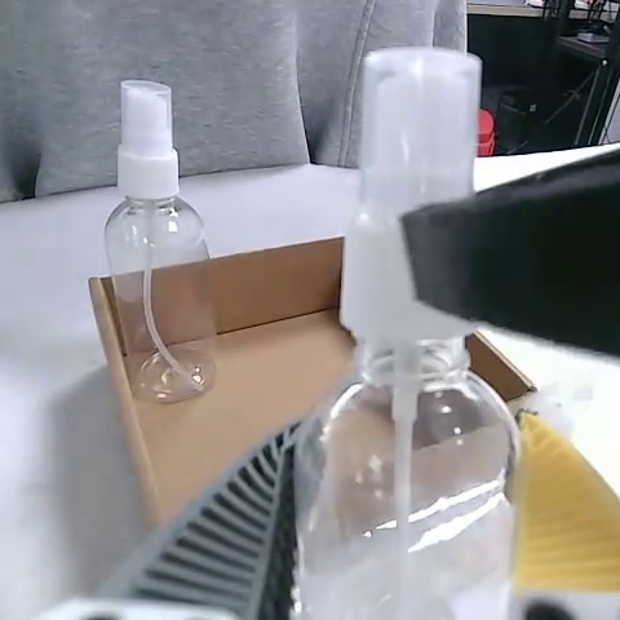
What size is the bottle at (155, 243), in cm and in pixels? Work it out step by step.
Physical size ≈ 14.5 cm
Edges: (126, 81), (183, 399)
Size in pixels = √((183 - 126)² + (399 - 81)²) = 323 px
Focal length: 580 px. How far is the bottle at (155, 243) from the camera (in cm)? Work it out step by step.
Distance = focal length · physical size / size in pixels = 580 · 14.5 / 323 = 26.0 cm
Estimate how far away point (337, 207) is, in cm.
46.8
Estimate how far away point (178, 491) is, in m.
0.24
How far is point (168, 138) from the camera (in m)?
0.22
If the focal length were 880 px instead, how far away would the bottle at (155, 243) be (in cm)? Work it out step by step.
Distance = focal length · physical size / size in pixels = 880 · 14.5 / 323 = 39.5 cm
